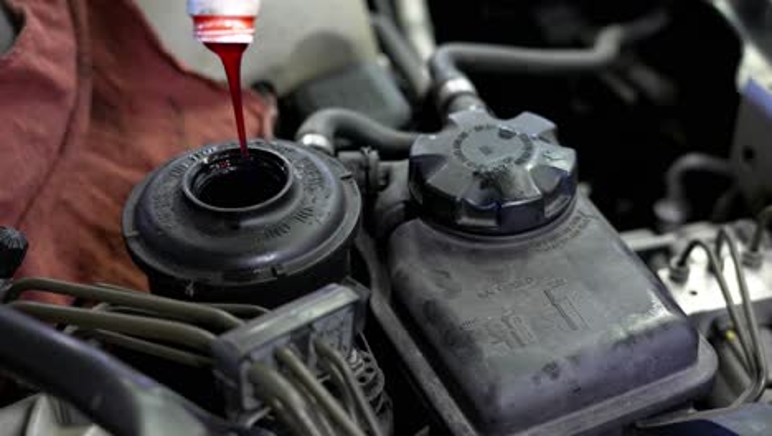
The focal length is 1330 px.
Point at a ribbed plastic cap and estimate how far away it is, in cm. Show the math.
Pixel: (494, 174)
Edge pixels: (411, 172), (574, 174)
Size in the image = √((574 − 411)² + (174 − 172)²) = 163 px
True size ≈ 6.8 cm
Distance from the camera = focal length × true size / size in the image = 1330 × 6.8 / 163 = 55.5 cm
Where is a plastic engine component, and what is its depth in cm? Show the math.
Pixel: (244, 223)
Edge pixels: (124, 233), (360, 212)
Size in the image = √((360 − 124)² + (233 − 212)²) = 237 px
True size ≈ 9.1 cm
Distance from the camera = focal length × true size / size in the image = 1330 × 9.1 / 237 = 51.1 cm
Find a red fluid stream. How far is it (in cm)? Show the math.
Pixel: (233, 83)
Edge pixels: (226, 43), (246, 157)
Size in the image = √((246 − 226)² + (157 − 43)²) = 116 px
True size ≈ 4.7 cm
Distance from the camera = focal length × true size / size in the image = 1330 × 4.7 / 116 = 53.9 cm
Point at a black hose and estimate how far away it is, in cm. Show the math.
Pixel: (533, 58)
Edge pixels: (433, 76), (665, 23)
Size in the image = √((665 − 433)² + (76 − 23)²) = 238 px
True size ≈ 13.7 cm
Distance from the camera = focal length × true size / size in the image = 1330 × 13.7 / 238 = 76.6 cm
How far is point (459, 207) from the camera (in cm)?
54.5
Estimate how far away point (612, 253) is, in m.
0.55
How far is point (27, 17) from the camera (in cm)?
61.1
